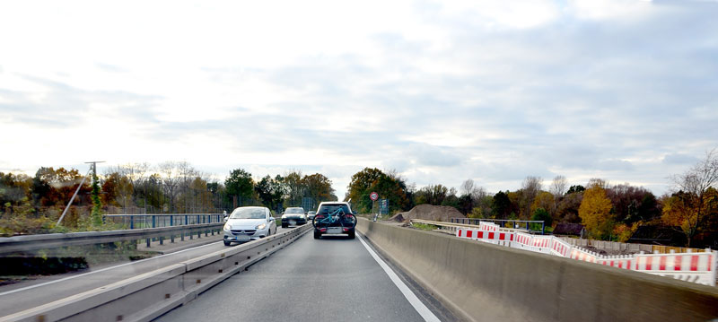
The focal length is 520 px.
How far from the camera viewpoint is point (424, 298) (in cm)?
809

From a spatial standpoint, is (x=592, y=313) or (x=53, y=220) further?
(x=53, y=220)

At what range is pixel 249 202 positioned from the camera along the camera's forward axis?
7438 centimetres

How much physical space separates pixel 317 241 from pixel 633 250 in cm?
2482

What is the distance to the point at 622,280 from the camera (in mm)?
3459

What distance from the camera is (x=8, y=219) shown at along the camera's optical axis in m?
12.0

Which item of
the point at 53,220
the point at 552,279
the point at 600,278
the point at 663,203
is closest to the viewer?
the point at 600,278

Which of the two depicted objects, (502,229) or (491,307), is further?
(502,229)

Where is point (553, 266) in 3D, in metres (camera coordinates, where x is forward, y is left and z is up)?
(4.39, -1.64, -0.89)

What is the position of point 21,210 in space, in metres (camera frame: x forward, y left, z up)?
(12.93, 8.39, -1.23)

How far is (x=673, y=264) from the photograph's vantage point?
12.8m

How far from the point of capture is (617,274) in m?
3.53

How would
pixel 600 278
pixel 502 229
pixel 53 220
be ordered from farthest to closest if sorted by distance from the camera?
pixel 502 229 → pixel 53 220 → pixel 600 278

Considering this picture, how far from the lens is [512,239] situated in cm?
2153

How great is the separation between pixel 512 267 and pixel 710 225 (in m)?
66.1

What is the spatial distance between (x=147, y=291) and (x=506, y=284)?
161 inches

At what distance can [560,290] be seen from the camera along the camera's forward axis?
419cm

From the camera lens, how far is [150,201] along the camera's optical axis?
4422 cm

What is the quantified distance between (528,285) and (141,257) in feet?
43.7

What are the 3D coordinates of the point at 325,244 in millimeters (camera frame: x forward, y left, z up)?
(21578, 1395, -3460)

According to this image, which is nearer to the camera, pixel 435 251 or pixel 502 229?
pixel 435 251

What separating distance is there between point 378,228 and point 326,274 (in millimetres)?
12553

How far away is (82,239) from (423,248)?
27.2 feet
